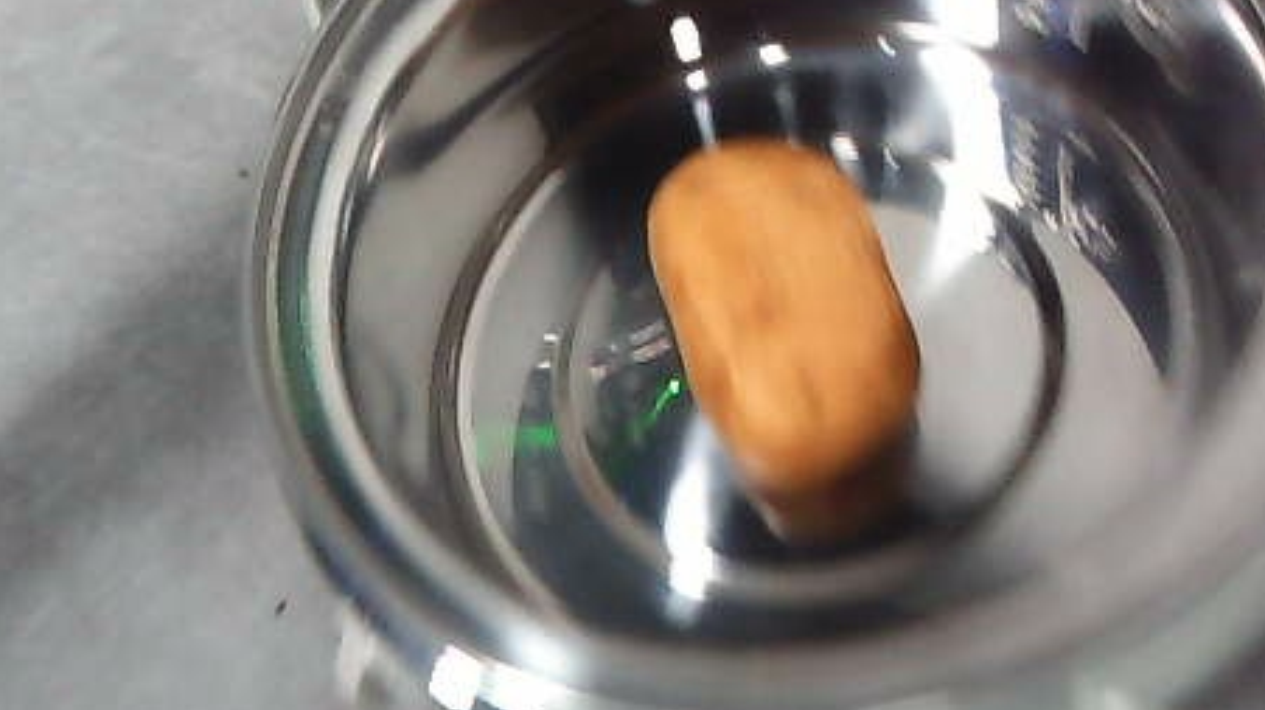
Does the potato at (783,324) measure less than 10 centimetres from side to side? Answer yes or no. Yes.
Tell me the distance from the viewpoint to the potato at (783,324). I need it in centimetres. The potato at (783,324) sits about 29.1 centimetres away.
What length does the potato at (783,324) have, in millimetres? It's about 108 millimetres long.
